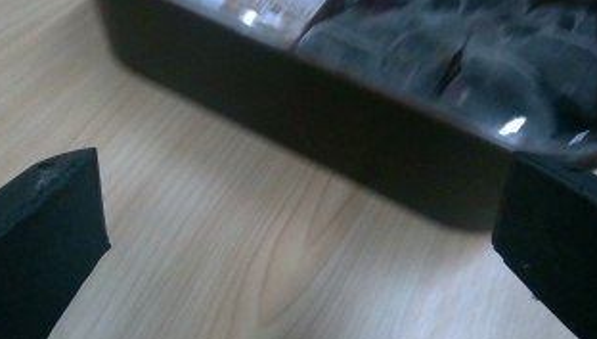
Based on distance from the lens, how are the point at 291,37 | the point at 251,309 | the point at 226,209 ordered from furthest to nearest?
1. the point at 291,37
2. the point at 226,209
3. the point at 251,309

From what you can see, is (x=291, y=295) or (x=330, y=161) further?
(x=330, y=161)

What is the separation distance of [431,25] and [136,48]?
14.1cm

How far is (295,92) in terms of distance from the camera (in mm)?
168

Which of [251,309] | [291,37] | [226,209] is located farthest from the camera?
[291,37]

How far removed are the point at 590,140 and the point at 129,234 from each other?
18.3cm

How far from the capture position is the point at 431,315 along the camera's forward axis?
17.4cm

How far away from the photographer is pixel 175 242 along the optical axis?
0.575 ft

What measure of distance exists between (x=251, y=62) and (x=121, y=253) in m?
0.096

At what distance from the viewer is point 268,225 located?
185 millimetres

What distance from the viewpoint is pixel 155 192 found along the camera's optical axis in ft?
0.610

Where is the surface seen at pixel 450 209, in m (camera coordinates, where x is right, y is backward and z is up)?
(0.063, -0.182, -0.017)

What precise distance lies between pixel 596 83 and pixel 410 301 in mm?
121

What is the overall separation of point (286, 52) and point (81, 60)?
0.136 meters

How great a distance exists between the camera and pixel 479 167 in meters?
0.155

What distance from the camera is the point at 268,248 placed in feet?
0.589

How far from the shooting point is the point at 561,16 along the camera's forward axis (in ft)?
0.700

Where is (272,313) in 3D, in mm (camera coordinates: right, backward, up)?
(-11, -166, -57)

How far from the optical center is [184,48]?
7.12 inches

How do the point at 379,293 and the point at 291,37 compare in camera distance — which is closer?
the point at 379,293

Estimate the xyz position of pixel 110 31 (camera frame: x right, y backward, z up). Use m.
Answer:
(-0.096, -0.200, 0.070)

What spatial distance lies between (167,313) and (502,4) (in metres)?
0.211
